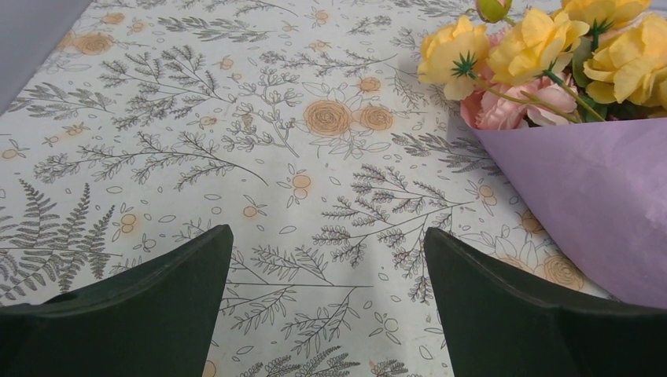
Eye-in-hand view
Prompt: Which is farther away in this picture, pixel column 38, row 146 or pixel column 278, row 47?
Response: Pixel column 278, row 47 is the more distant one.

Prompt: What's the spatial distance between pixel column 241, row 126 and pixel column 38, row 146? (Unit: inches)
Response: Approximately 5.6 inches.

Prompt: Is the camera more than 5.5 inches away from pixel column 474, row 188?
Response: yes

